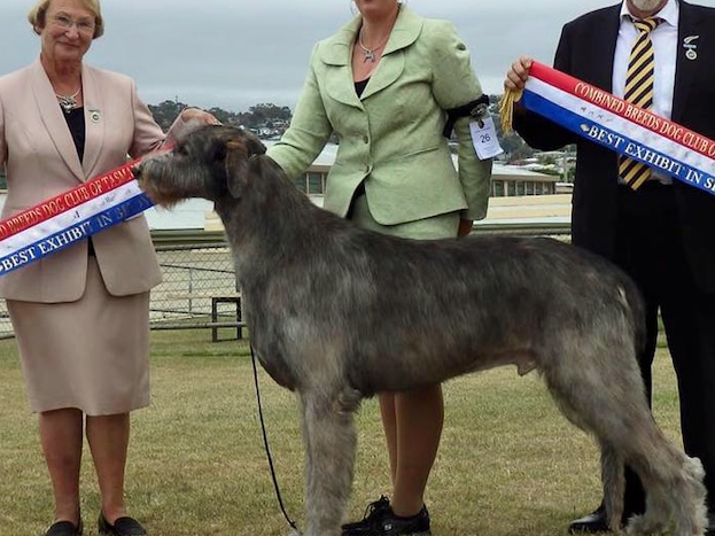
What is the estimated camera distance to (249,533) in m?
6.17

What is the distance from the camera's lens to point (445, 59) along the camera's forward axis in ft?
18.8

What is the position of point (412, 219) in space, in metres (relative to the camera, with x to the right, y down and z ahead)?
(0.28, -0.25, 5.78)

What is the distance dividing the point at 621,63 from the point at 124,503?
12.9 ft

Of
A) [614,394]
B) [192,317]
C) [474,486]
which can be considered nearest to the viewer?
[614,394]

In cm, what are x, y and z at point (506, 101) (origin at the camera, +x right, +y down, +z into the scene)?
(78, -87, 589)

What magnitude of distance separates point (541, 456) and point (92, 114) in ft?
13.2

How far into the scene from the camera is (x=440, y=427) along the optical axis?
6.09 metres

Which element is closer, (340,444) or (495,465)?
(340,444)

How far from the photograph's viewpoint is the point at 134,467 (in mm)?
8273

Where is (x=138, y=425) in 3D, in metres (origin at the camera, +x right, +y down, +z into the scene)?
(-1.97, 1.41, 10.30)

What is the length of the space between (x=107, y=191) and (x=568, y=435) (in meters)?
4.46

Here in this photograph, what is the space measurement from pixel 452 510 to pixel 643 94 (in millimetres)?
2584

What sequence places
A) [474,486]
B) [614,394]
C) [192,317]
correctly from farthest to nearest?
[192,317], [474,486], [614,394]

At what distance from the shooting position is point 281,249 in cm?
537

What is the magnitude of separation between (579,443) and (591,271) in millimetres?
3433

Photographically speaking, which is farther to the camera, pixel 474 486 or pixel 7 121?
pixel 474 486

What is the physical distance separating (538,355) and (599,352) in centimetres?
28

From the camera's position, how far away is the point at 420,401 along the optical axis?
600cm

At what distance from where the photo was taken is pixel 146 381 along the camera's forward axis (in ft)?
20.3

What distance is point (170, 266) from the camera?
2007 cm

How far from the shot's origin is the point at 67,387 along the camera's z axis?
598cm

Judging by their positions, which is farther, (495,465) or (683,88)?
(495,465)
